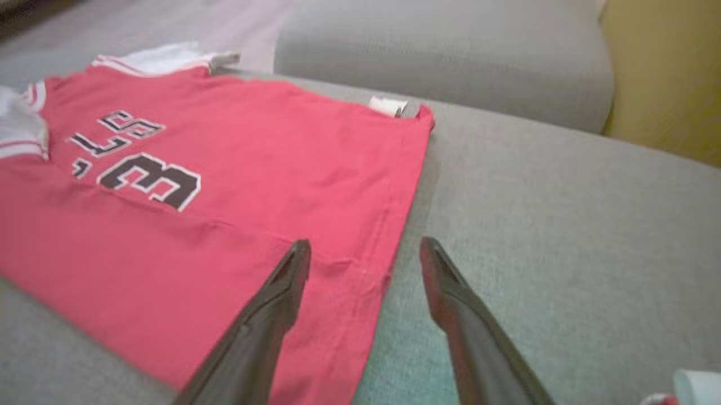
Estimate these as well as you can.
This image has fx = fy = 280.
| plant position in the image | Not found. |
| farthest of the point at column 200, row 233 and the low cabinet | Not in view. |
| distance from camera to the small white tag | 24.6 cm. |
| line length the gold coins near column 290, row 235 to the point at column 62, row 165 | Not in the image. |
